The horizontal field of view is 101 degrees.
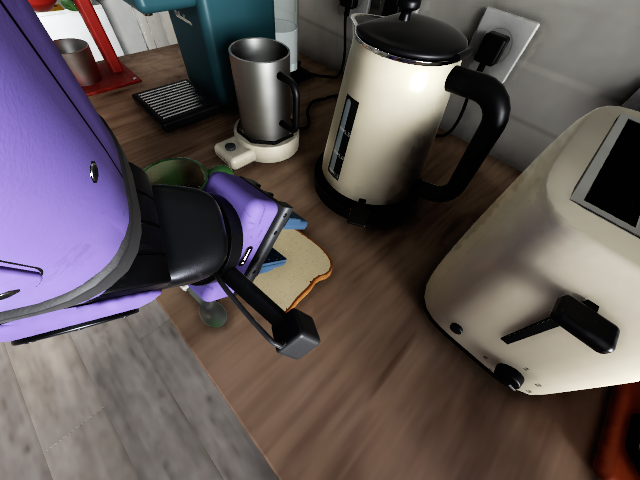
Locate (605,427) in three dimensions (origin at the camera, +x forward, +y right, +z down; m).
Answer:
(0.267, 0.290, 0.191)

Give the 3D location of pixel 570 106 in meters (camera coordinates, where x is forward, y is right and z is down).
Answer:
(0.412, 0.394, -0.210)

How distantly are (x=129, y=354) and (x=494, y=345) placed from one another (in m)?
1.307

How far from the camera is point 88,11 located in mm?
492

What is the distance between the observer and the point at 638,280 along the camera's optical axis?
15.6 centimetres

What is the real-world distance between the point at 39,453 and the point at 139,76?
4.103 feet

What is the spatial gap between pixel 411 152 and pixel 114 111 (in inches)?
22.30

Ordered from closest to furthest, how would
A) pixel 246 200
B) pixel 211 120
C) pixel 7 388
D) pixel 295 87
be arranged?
pixel 246 200, pixel 295 87, pixel 211 120, pixel 7 388

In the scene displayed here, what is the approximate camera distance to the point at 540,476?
0.247 m

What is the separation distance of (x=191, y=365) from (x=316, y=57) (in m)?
1.186

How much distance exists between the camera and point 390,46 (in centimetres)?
24.6

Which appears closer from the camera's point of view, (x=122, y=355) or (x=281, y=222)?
(x=281, y=222)

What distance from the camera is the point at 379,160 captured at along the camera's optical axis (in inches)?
12.90

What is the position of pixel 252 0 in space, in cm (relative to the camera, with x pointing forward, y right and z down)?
(44.4, -11.4, -40.5)

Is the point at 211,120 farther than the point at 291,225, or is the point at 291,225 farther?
the point at 211,120

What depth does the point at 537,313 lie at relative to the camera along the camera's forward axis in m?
0.206

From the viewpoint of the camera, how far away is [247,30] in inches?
18.42

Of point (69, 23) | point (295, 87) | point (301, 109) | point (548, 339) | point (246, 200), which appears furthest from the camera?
point (69, 23)

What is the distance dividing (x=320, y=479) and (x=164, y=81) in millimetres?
758

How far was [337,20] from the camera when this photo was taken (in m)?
0.608

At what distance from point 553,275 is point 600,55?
0.403 meters

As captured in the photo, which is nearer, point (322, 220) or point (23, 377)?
point (322, 220)

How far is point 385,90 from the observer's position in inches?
10.66
